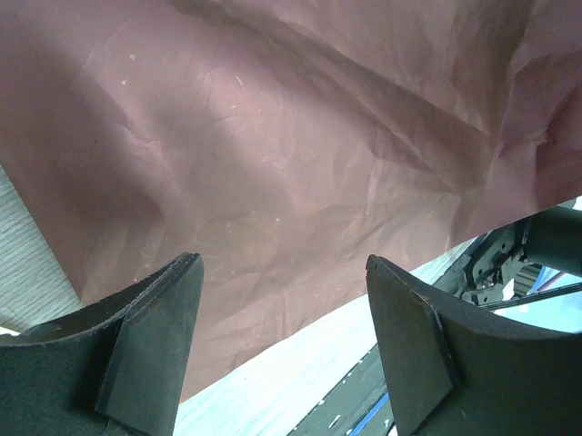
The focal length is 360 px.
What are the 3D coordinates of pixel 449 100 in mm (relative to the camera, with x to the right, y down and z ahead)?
(118, -90, 266)

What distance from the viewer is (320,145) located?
0.210 metres

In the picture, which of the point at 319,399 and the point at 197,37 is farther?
the point at 319,399

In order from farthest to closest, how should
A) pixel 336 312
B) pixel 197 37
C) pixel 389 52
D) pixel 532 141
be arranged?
pixel 532 141 > pixel 336 312 > pixel 389 52 > pixel 197 37

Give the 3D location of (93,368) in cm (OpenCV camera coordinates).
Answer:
(-3.8, 2.8, 6.7)

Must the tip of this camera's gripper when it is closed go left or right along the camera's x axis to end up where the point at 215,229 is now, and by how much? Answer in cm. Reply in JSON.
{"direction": "left", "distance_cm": 3.7}

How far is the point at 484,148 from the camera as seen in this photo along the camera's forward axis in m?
0.305

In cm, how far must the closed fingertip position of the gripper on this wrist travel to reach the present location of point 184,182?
6.5

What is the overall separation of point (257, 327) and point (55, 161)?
0.141 m

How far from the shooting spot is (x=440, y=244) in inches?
12.01

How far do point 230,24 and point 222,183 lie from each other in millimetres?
75

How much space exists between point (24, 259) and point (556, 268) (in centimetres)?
42.2

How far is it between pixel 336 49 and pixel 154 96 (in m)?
0.106

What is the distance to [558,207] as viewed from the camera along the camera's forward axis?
1.153ft

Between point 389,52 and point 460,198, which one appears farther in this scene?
point 460,198

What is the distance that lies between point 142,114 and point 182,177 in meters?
0.033

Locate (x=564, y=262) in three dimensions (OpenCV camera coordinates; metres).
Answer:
(0.256, 0.040, 0.332)

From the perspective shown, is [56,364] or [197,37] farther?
[197,37]

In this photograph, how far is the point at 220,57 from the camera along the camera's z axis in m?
0.167

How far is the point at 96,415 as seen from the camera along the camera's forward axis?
7.0 centimetres

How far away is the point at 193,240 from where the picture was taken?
182mm

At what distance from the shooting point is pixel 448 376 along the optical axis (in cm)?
7.5

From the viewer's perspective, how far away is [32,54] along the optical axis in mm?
130

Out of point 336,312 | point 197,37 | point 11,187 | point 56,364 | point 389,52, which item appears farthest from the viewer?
point 336,312

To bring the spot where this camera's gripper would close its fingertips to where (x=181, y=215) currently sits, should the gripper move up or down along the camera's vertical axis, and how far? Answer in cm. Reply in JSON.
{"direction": "up", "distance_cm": 2.0}

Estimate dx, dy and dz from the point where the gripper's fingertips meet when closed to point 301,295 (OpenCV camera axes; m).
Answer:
(0.010, 0.031, 0.084)

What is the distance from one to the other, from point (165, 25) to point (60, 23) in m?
0.039
